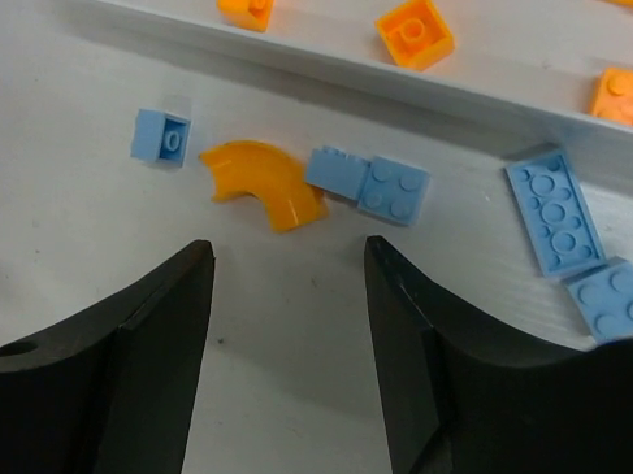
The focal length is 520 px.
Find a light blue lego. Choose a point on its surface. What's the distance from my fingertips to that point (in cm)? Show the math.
Where the fingertips would meet: at (288, 249), depth ~ 14.9 cm
Light blue lego: at (559, 225), depth ~ 13.5 cm
Ahead = object depth - fingertip depth = 13.5 - 14.9 = -1.4 cm
Right of the fingertips ~ 7.2 cm
Down from the fingertips ~ -0.8 cm
Straight-line distance = sqrt(ahead**2 + right**2 + down**2) = sqrt((-1.4)**2 + 7.2**2 + (-0.8)**2) = 7.4 cm
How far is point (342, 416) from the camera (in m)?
0.154
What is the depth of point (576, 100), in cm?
13.5
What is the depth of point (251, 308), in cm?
16.4
